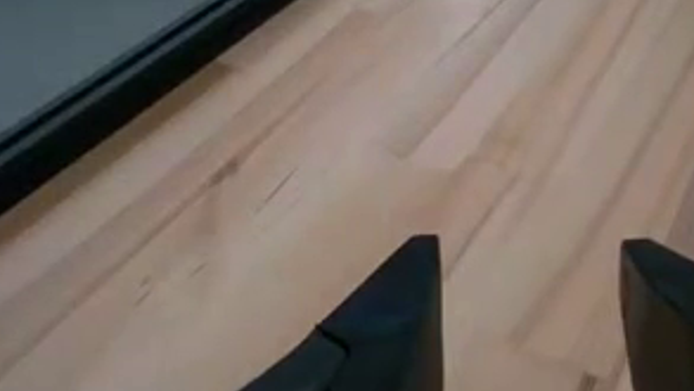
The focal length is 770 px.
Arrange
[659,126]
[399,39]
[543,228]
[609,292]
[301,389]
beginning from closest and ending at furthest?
[301,389]
[609,292]
[543,228]
[659,126]
[399,39]

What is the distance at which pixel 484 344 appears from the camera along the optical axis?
0.851 ft

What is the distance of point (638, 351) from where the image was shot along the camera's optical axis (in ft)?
0.314

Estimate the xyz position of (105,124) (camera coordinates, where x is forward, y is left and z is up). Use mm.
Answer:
(380, 109, 34)

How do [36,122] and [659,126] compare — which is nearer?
[659,126]

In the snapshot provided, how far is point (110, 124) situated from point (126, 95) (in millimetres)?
16

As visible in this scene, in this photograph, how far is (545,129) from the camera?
33.9 cm

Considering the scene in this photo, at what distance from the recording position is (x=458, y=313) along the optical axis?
10.65 inches

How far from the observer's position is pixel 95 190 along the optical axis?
0.349 metres

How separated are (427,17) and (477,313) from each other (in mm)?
211

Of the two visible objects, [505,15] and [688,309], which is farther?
[505,15]

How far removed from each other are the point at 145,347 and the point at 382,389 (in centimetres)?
22.9

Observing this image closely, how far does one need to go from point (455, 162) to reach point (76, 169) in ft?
0.544

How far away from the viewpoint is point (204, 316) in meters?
0.288

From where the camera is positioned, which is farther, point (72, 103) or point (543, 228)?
point (72, 103)

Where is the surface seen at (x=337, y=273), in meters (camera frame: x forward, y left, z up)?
(0.293, 0.002, -0.029)

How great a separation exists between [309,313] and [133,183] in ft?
0.370

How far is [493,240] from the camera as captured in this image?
294 millimetres

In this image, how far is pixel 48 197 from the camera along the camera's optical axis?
35.2 cm

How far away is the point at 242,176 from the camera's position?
1.129ft

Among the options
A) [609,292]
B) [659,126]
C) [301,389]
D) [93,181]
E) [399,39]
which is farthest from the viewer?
[399,39]

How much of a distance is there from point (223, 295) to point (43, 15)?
2.171m

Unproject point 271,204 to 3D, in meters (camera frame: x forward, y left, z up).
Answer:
(0.327, 0.029, -0.004)
